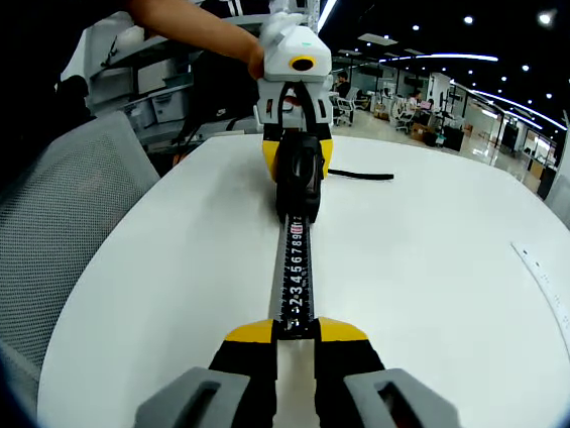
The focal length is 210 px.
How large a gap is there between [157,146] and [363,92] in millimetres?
5628

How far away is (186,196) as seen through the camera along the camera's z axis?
279 mm

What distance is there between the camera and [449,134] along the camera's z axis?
3426mm

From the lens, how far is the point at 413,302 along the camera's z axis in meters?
0.14

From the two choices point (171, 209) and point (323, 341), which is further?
point (171, 209)

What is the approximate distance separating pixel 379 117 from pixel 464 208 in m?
5.76

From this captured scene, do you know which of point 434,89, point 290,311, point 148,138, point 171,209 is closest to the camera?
point 290,311

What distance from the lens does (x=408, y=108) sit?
391.3 centimetres

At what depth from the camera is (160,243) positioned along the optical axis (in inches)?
7.85

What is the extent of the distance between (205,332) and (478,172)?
0.73m

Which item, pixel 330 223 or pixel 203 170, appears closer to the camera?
pixel 330 223

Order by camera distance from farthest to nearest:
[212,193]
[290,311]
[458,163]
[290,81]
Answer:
[458,163]
[212,193]
[290,81]
[290,311]

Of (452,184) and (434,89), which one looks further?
(434,89)

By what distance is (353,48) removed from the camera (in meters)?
4.48

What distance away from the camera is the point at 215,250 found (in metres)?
0.19

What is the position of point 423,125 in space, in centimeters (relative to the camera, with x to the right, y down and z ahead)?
(294.7, -194.8, 362.7)

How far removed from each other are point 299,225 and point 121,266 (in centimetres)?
19.1

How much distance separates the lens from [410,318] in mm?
130

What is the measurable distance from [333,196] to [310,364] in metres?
0.21

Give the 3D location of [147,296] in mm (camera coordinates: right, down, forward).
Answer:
(-119, 69, 146)

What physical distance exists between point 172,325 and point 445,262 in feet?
0.85

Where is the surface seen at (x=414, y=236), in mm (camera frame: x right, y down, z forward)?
(146, 25, 209)

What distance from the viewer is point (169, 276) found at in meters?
0.17
